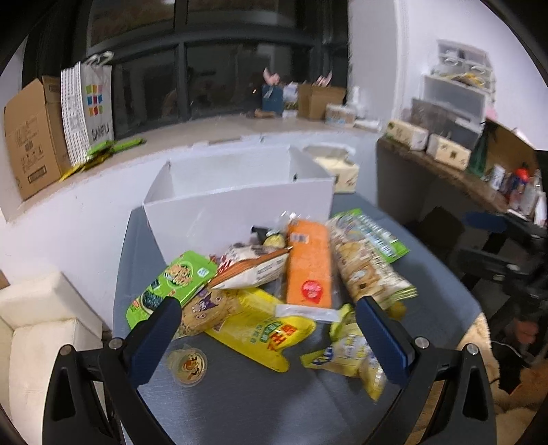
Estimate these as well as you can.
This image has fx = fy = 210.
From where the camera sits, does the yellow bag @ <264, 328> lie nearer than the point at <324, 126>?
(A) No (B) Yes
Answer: (B) Yes
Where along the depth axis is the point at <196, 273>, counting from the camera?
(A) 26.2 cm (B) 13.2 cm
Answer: (A) 26.2 cm
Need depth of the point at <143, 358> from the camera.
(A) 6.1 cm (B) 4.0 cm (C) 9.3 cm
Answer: (A) 6.1 cm
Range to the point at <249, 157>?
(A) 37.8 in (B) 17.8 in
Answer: (B) 17.8 in
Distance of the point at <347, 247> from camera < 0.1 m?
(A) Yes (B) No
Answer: (B) No
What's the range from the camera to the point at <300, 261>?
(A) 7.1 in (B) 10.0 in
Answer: (B) 10.0 in
